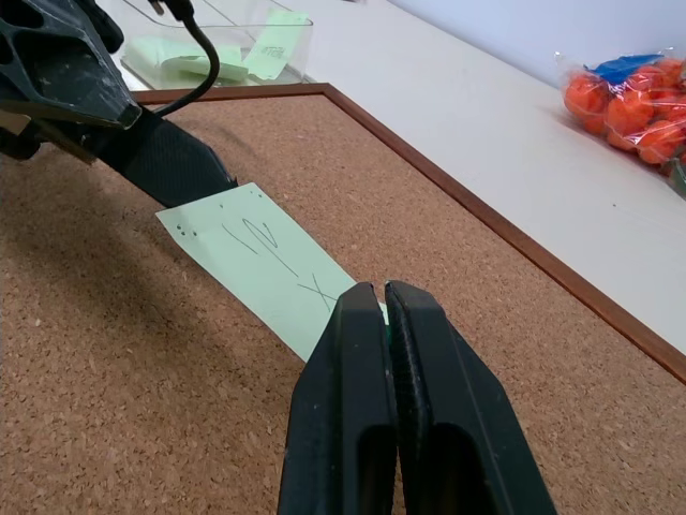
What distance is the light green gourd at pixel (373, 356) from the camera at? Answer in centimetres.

No light green gourd visible.

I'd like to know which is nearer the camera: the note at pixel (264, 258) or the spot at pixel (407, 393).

spot at pixel (407, 393)

